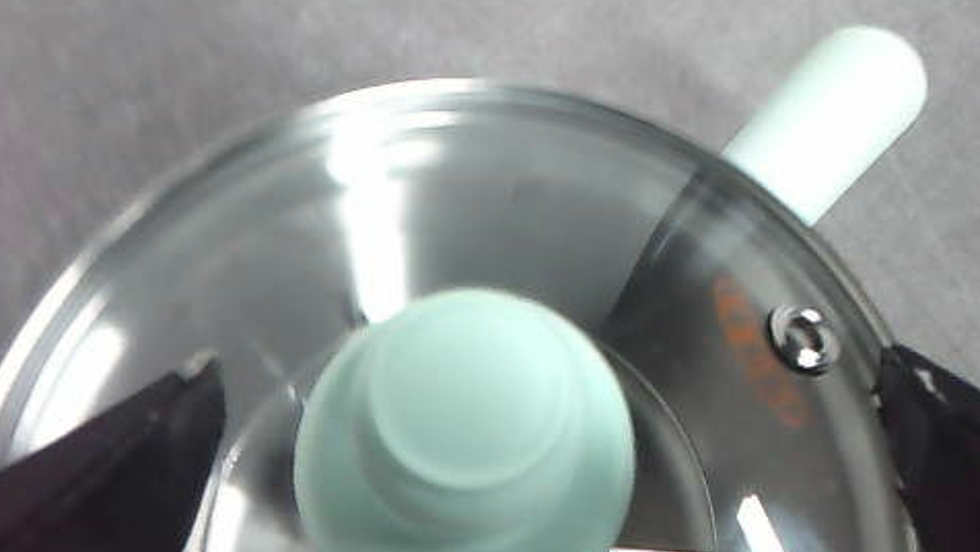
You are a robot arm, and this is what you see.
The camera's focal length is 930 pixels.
Q1. Claim one: the lid sits left of the knob. Claim two: the lid sits right of the knob. Which claim is true, the first claim or the second claim?
A1. the second claim

Q2. Taking x to grow rightward, would the offset dx = x_object - x_centre for the lid be negative or positive?
A2. positive

Q3. Pulled directly away from the camera, would the knob lead the way ahead of the lid?
A3. no

Q4. Comparing closeness to the camera, which of these claims is a mistake: the knob is nearer or the lid is nearer?
A4. the lid is nearer

